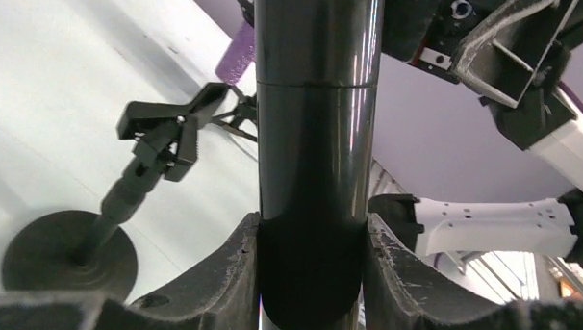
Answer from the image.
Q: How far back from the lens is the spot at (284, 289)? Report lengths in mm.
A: Around 123 mm.
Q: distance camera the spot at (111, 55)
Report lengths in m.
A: Around 0.578 m.
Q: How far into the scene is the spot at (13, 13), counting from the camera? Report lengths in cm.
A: The depth is 52.0 cm.
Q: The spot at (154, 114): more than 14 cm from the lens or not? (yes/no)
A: yes
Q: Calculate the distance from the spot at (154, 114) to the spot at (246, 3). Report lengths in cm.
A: About 32.8 cm, straight-line.
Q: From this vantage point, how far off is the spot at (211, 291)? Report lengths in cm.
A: It's roughly 8.0 cm from the lens.
